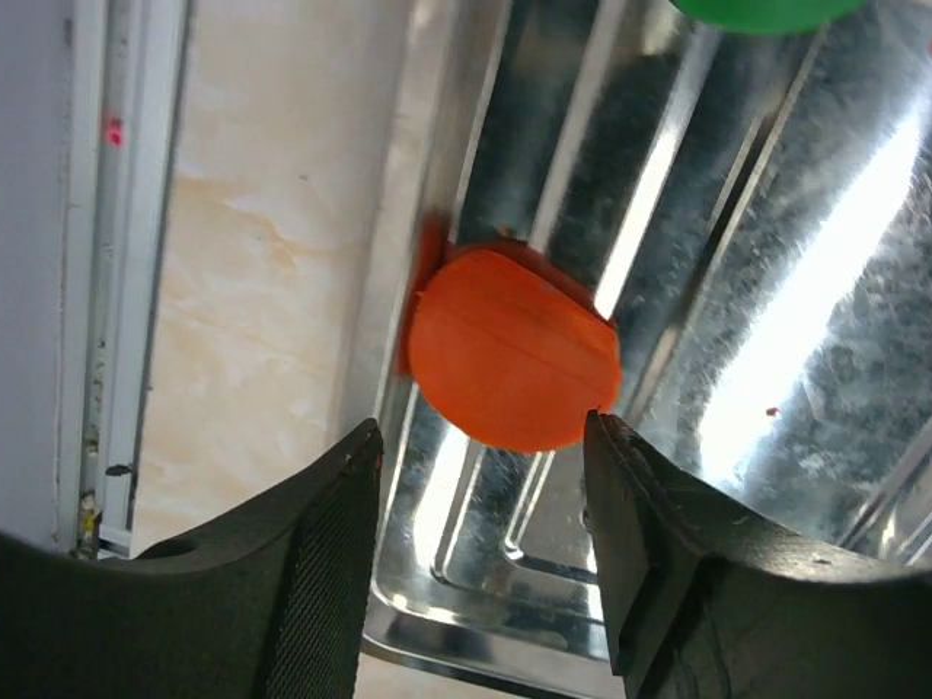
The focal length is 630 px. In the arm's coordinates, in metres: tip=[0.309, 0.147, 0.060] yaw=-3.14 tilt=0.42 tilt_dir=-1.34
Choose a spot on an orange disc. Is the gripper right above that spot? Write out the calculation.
Orange disc: pixel (514, 350)
Going straight down, the gripper lands at: (505, 360)
Offset right in the picture ≈ 0.003 m
Offset up in the picture ≈ 0.004 m
Picture right, in the arm's axes = (cos(yaw), sin(yaw)) = (cos(-3.14), sin(-3.14)) = (-1.000, -0.002)
Picture up, in the arm's axes = (-sin(yaw), cos(yaw)) = (0.002, -1.000)
Move = offset right × picture right + offset up × picture up = 0.003 × (-1.000, -0.002) + 0.004 × (0.002, -1.000) = (-0.003, -0.004) m
Goal = tip + move = (0.309, 0.147) + (-0.003, -0.004) = (0.306, 0.143) m
Distance to move = √((-0.003)² + (-0.004)²) = 0.005 m
Lined up (within 0.02 m)? 0.005 < 0.02, so yes
